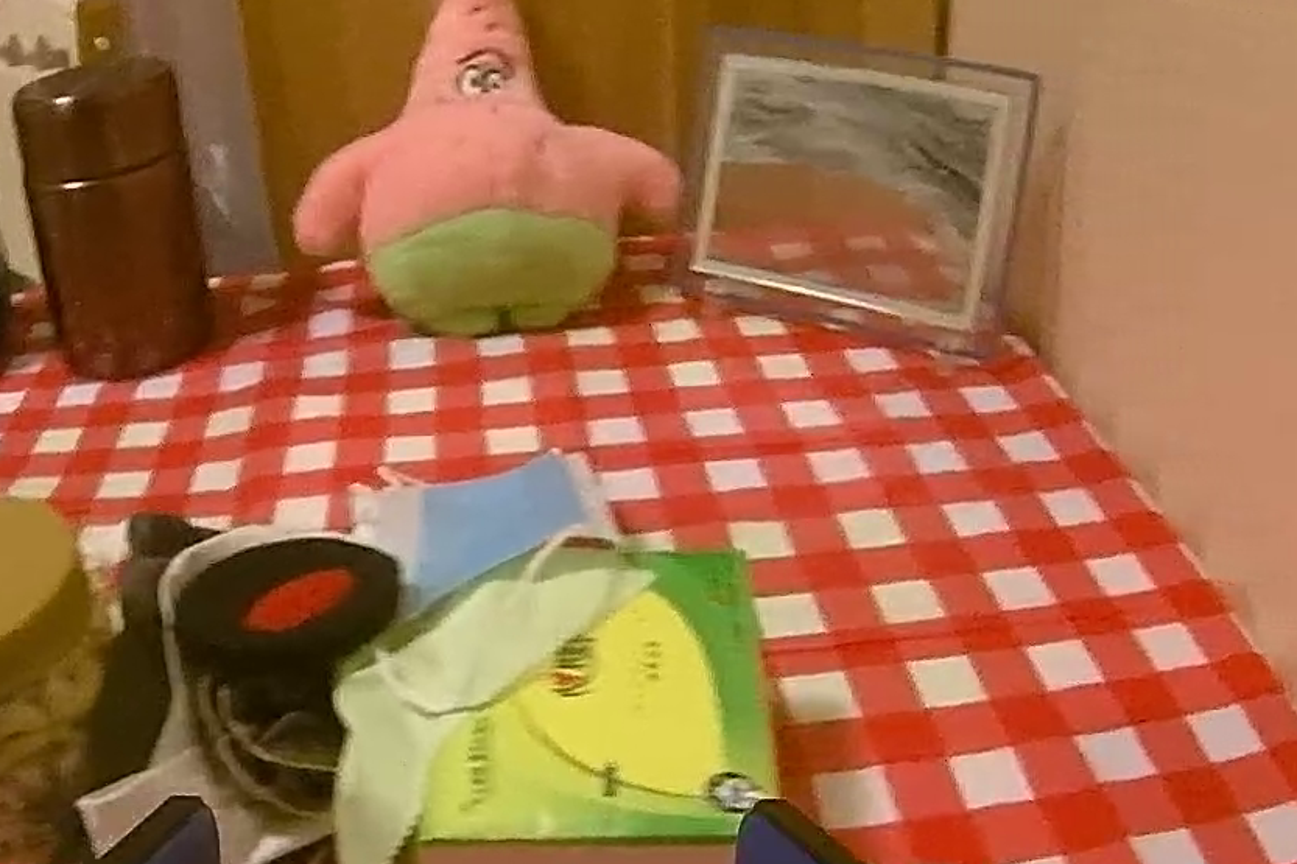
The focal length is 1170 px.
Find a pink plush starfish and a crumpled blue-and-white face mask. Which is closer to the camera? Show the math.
Pink plush starfish: pixel (481, 165), depth ≈ 66.2 cm
Crumpled blue-and-white face mask: pixel (497, 516), depth ≈ 43.4 cm
Depths: 43.4 < 66.2
Closer to the camera: crumpled blue-and-white face mask
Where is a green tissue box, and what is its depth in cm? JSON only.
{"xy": [608, 757], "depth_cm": 31.4}
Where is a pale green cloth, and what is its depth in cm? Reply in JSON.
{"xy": [396, 735], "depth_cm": 34.4}
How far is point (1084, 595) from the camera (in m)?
0.47
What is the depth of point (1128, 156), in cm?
52.1
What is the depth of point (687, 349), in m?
0.69
